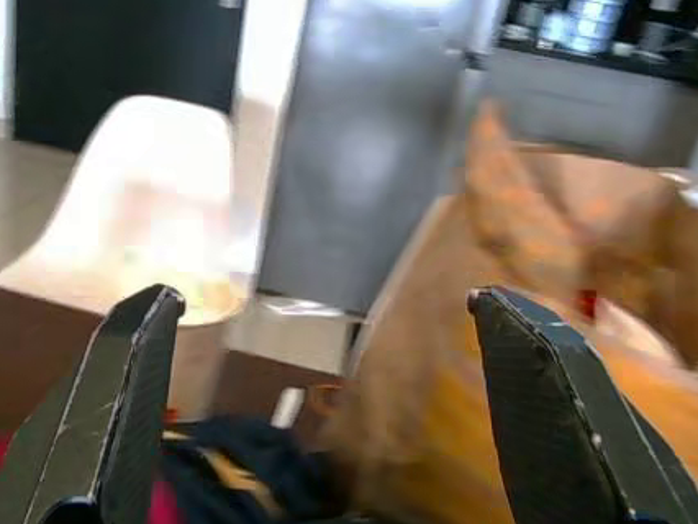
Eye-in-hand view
What distance separates the point at <63, 444> from the camera? Measure in mm. Answer: 71
Distance between the point at <254, 510> and the point at <651, 478> please
Measure in mm. Answer: 230
How far does the point at <651, 478> lie from the point of view of this shot? Measure in mm. Answer: 74
